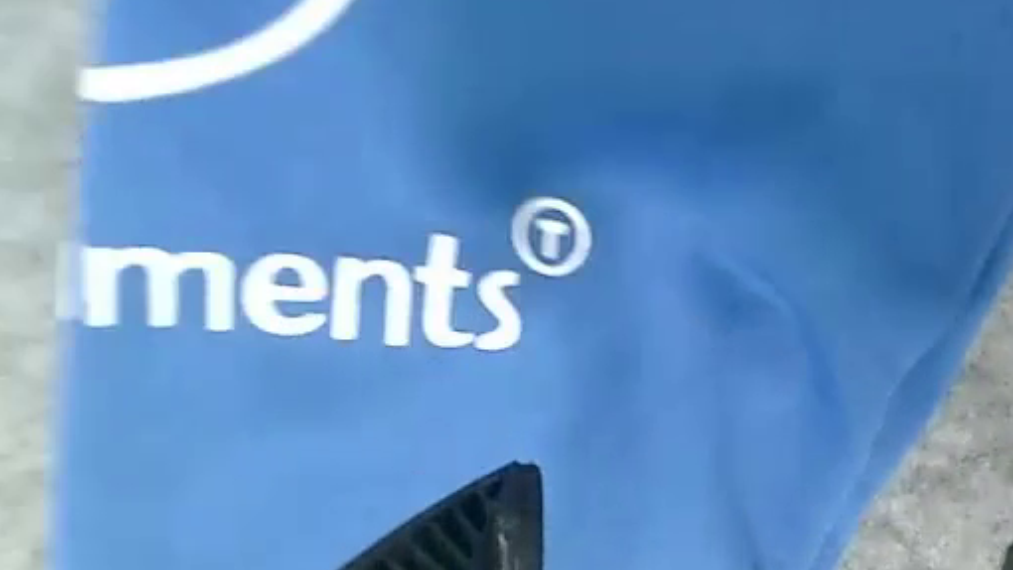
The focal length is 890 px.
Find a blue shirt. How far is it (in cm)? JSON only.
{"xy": [604, 169], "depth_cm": 14.1}
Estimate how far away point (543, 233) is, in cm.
14.5
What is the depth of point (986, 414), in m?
0.17
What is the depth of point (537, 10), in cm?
13.6
